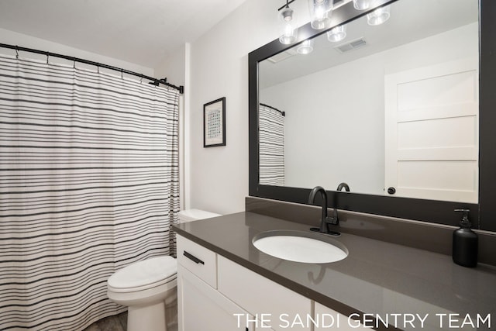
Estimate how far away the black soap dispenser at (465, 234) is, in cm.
69.8
